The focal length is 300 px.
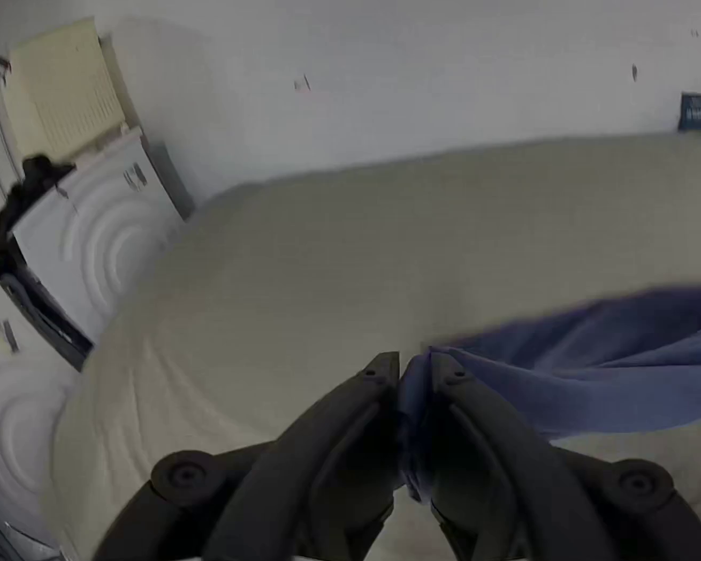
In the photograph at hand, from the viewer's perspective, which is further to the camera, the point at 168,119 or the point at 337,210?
the point at 168,119

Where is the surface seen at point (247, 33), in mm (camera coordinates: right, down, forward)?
(-331, -654, 633)

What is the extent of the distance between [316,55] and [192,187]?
2.319ft

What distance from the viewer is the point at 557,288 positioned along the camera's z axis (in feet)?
1.069

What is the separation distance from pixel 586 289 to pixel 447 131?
606mm

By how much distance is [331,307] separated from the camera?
0.442 metres

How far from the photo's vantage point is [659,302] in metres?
0.238

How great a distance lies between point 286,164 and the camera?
0.916 m

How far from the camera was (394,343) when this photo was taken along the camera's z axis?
363 millimetres

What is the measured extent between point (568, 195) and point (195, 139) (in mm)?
1121

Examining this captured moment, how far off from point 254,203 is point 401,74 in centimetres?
53.4

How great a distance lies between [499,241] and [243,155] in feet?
2.794

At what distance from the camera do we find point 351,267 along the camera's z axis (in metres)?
0.493

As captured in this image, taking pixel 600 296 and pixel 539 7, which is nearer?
pixel 600 296

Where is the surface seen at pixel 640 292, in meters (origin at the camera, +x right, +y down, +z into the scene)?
(0.361, 0.032, 0.265)

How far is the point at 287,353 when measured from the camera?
40.6cm

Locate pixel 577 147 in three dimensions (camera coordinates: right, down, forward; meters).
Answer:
(0.553, -0.319, 0.551)

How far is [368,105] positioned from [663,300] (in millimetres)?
790

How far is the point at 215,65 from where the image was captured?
71.3 centimetres

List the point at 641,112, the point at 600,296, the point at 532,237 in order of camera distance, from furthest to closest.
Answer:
1. the point at 641,112
2. the point at 532,237
3. the point at 600,296

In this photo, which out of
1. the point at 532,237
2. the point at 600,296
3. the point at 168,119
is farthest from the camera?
the point at 168,119

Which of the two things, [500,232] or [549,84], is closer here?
[500,232]

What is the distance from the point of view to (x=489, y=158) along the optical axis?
0.627 meters
